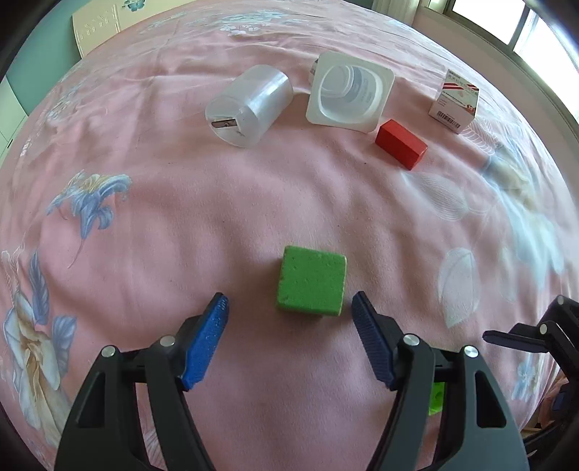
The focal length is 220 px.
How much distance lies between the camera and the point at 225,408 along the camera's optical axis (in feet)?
0.292

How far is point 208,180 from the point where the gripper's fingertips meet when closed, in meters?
0.094

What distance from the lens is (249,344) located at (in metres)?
0.107

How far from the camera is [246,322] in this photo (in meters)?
0.112

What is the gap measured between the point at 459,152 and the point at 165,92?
333 millimetres

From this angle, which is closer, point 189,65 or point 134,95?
point 134,95

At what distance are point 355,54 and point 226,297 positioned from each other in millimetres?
349

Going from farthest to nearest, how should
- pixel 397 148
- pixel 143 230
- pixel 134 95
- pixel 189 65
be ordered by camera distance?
pixel 189 65 → pixel 134 95 → pixel 397 148 → pixel 143 230

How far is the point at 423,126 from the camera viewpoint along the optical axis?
0.589 feet

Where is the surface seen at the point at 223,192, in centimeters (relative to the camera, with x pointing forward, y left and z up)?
(13.6, 4.4, 3.1)

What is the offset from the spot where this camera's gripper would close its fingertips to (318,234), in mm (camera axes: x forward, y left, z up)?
(1, -16, 38)

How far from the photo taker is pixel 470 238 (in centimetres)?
12.9

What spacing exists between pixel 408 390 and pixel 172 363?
0.079m

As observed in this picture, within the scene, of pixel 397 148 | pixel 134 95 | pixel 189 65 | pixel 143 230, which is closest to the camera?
pixel 143 230

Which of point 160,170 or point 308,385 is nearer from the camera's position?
point 308,385

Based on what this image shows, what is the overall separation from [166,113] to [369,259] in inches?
8.80

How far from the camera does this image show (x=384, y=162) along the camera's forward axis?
0.507 feet

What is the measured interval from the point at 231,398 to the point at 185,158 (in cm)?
16.0

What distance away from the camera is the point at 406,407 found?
43 millimetres

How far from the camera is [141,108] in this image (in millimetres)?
175

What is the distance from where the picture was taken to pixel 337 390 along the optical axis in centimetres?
9.8

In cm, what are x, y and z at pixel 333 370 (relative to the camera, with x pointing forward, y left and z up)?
(10.3, -2.2, -6.9)

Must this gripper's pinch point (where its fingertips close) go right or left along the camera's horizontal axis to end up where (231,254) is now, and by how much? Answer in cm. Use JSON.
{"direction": "left", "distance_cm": 3.5}

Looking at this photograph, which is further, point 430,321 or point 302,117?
point 302,117

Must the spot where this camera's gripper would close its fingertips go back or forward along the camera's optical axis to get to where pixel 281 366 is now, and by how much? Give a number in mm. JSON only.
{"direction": "back", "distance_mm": 27}

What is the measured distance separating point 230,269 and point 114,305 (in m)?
0.085

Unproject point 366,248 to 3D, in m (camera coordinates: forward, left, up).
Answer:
(0.130, -0.045, -0.005)
